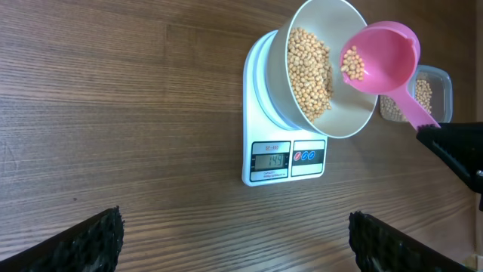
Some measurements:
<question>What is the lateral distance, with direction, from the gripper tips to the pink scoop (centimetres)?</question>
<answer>Centering the tool tip on the pink scoop calls for a sideways translation of 14.5 cm right.</answer>
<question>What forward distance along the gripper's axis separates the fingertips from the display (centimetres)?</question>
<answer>The axial distance from the jaws to the display is 21.9 cm.</answer>
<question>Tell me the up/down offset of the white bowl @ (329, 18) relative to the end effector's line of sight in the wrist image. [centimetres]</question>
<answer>In the gripper frame, the vertical correction needed to align with the white bowl is 7.1 cm up.</answer>
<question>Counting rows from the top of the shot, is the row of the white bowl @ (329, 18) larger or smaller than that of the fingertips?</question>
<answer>The row number is smaller for the white bowl @ (329, 18).</answer>
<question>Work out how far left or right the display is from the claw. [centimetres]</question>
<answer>I need to move sideways to line up with the display, and the move is 3.5 cm right.</answer>
